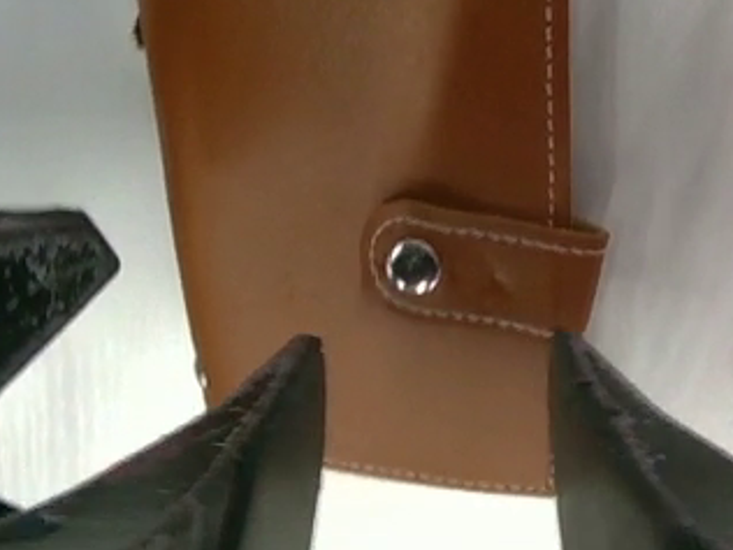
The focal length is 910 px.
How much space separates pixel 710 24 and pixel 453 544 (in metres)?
0.13

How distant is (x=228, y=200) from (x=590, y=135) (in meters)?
0.07

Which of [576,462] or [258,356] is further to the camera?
[258,356]

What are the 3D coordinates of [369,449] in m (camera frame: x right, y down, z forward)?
(0.001, 0.035, 0.185)

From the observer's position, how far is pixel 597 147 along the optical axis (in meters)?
0.15

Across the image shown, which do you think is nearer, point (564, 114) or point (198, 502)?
point (198, 502)

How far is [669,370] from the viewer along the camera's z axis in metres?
0.17

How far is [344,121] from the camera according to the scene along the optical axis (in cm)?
15.2

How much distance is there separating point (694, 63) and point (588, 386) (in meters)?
0.06

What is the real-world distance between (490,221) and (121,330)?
0.346ft

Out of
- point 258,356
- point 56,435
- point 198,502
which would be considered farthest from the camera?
point 56,435

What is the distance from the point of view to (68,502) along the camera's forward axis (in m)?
0.09

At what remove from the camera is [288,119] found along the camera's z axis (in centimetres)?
15.6

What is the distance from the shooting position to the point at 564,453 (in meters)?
0.12

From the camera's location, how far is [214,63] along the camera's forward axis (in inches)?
6.18

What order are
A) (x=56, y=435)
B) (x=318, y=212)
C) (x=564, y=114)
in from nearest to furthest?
(x=564, y=114) → (x=318, y=212) → (x=56, y=435)

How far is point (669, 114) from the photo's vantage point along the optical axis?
145 mm

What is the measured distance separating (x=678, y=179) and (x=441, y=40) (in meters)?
0.05

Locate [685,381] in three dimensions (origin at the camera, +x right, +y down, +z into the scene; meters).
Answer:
(0.060, 0.020, 0.167)

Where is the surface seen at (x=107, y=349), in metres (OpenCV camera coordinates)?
(-0.060, 0.017, 0.223)

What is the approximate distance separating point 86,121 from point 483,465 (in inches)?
4.23

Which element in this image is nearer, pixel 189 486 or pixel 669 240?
pixel 189 486

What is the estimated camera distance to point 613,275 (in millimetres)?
162
